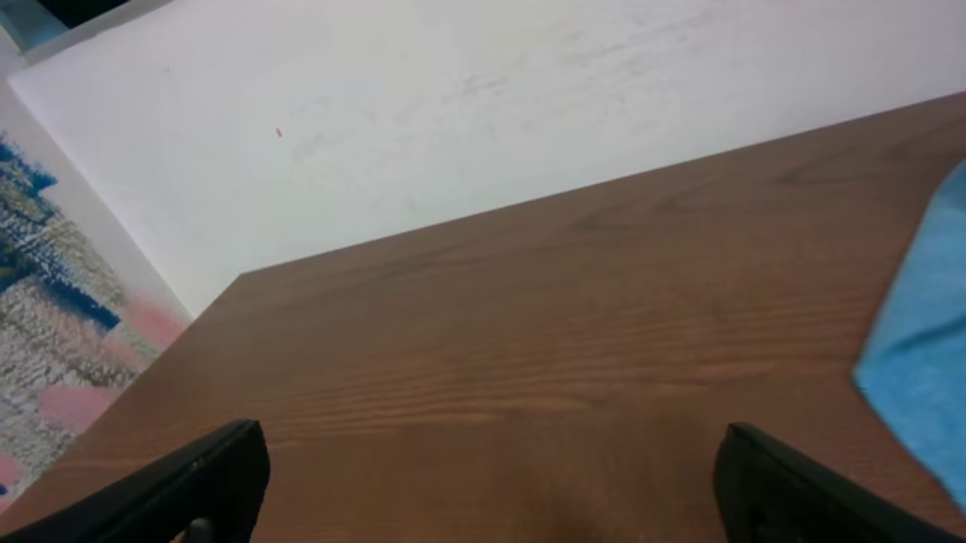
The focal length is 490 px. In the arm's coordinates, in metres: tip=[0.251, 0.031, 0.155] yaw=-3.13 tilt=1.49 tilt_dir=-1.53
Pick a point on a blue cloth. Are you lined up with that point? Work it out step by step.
Blue cloth: at (910, 371)
Spot straight below the gripper: below the picture
Error right in the picture: about 0.186 m
Error up in the picture: about 0.131 m
Picture right, in the arm's axes = (cos(yaw), sin(yaw)) = (cos(-3.13), sin(-3.13)) = (-1.000, -0.012)
Picture up, in the arm's axes = (-sin(yaw), cos(yaw)) = (0.012, -1.000)
Move = error right * picture right + error up * picture up = 0.186 * (-1.000, -0.012) + 0.131 * (0.012, -1.000) = (-0.184, -0.133) m
New position = tip + move = (0.251, 0.031) + (-0.184, -0.133) = (0.067, -0.102) m
Distance to move = sqrt((-0.184)^2 + (-0.133)^2) = 0.227 m
Lined up (within 0.02 m)? 0.227 >= 0.02, so no
